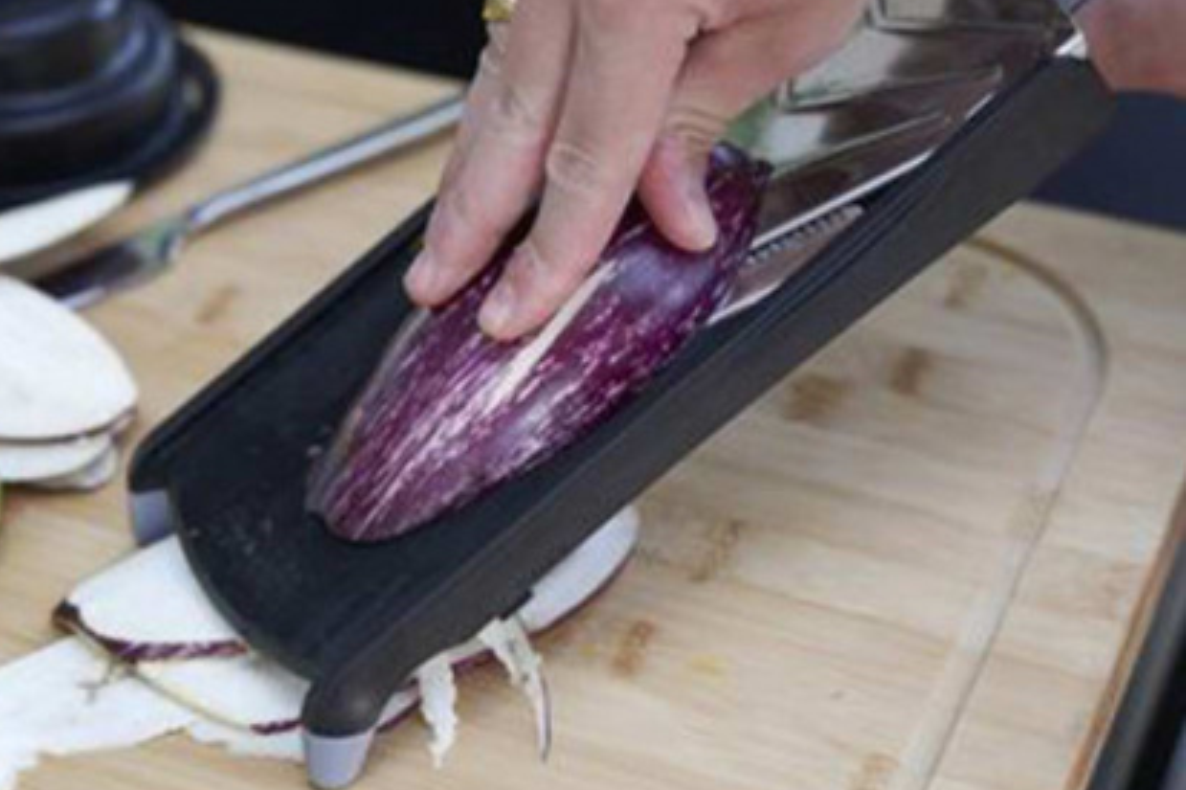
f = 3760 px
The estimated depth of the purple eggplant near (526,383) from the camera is 0.935 m.
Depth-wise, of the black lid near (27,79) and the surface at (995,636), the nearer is the surface at (995,636).
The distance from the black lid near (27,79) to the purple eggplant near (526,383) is 0.248 m.
